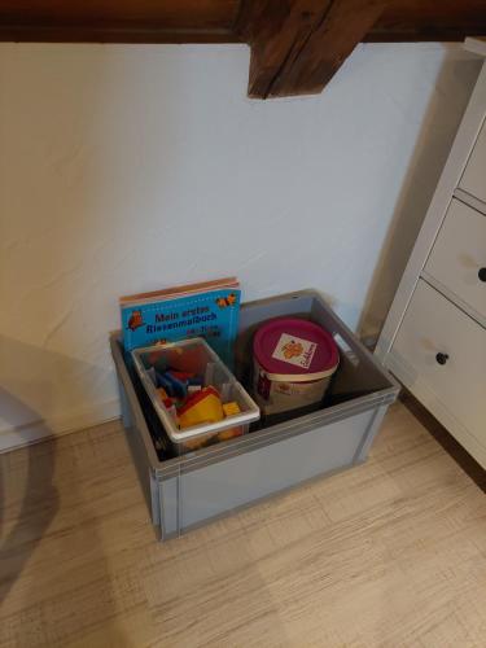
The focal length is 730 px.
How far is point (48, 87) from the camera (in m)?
1.19
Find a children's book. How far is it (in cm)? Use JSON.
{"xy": [184, 315], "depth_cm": 155.7}
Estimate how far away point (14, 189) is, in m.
1.26
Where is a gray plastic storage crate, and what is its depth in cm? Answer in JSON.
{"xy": [265, 446], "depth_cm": 142.5}
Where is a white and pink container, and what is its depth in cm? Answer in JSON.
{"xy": [292, 364], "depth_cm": 157.6}
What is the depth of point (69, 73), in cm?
118.6
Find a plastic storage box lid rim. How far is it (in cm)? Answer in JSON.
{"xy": [202, 427], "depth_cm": 137.5}
